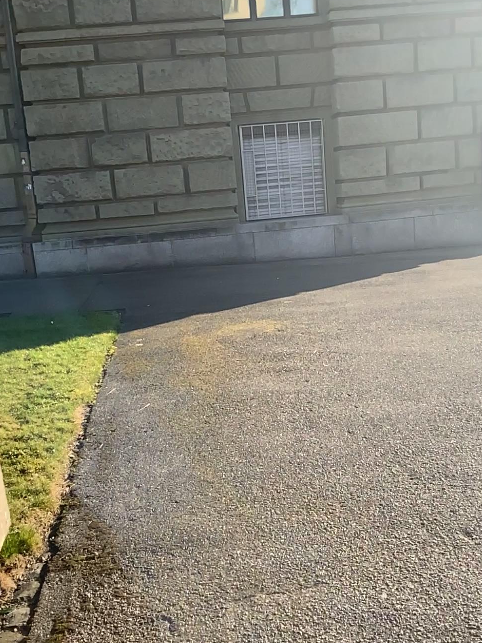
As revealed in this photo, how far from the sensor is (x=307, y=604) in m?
2.63

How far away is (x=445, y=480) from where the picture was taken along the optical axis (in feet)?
11.4

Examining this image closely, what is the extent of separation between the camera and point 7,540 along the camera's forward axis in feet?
10.5

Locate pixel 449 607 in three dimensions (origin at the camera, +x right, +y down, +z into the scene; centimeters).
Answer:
(68, 93, 254)

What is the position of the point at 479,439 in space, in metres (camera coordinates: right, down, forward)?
(1.18, 0.58, 3.89)

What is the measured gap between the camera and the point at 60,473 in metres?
3.84

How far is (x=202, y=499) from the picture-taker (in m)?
3.51

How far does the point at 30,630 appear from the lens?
2.62m

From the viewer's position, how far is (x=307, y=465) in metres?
3.77

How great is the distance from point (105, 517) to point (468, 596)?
5.12 ft

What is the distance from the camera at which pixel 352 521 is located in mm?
3185

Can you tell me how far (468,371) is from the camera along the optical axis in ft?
16.2

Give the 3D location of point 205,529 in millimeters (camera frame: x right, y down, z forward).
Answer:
(-143, 850, 3230)
